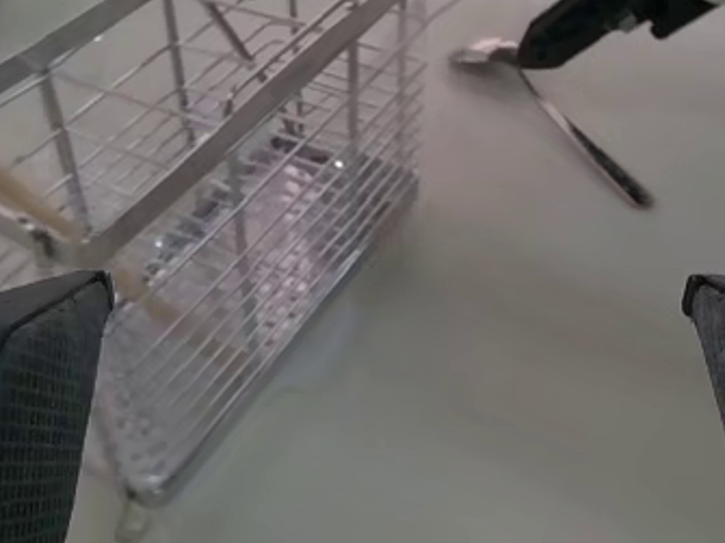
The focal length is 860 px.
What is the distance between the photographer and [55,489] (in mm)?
81

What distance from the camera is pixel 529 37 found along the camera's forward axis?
17.55 inches

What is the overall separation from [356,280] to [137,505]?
0.14 metres

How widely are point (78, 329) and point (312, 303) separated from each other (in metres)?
0.28

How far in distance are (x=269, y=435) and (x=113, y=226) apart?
13.7cm

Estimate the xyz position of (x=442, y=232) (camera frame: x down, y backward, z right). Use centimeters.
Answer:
(-1.8, -40.6, 3.7)

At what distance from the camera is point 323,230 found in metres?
0.38

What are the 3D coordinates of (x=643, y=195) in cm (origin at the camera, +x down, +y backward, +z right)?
(-3.7, -41.7, 13.4)

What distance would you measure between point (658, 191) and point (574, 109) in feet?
0.25

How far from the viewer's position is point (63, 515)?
0.08 m

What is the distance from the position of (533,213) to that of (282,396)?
157 millimetres

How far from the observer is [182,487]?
310mm

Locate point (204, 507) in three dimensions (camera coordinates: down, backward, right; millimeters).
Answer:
(84, -305, -56)

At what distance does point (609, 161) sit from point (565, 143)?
0.092ft

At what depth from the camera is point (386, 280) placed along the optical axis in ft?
1.26

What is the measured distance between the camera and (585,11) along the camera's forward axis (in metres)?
0.41

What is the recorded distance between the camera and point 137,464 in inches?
12.30

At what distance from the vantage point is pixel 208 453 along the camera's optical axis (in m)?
0.32
